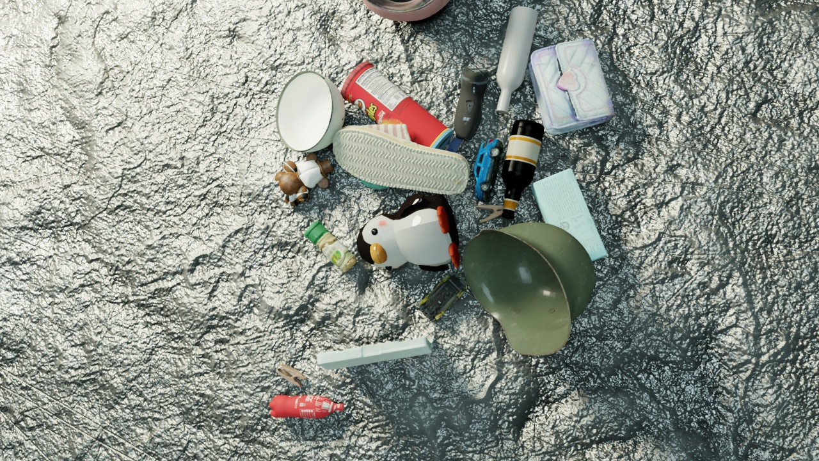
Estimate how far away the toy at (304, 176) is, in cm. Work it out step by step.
Edge pixels: (280, 188), (332, 164)
True span ≈ 11.2 cm
Span in the image = √((332 - 280)² + (188 - 164)²) = 57 px
Focal length ≈ 590 px
Depth = focal length · true span / span in the image = 590 · 11.2 / 57 = 115.9 cm
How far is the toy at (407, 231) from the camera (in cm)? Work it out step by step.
Edge pixels: (356, 238), (459, 238)
True span ≈ 19.1 cm
Span in the image = 459 - 356 = 103 px
Depth = focal length · true span / span in the image = 590 · 19.1 / 103 = 109.4 cm
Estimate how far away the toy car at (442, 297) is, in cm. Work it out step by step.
Edge pixels: (424, 314), (460, 278)
True span ≈ 9.7 cm
Span in the image = √((460 - 424)² + (314 - 278)²) = 51 px
Depth = focal length · true span / span in the image = 590 · 9.7 / 51 = 112.2 cm
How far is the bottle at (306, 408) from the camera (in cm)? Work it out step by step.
Edge pixels: (269, 405), (343, 407)
True span ≈ 14.3 cm
Span in the image = √((343 - 269)² + (407 - 405)²) = 74 px
Depth = focal length · true span / span in the image = 590 · 14.3 / 74 = 114.0 cm
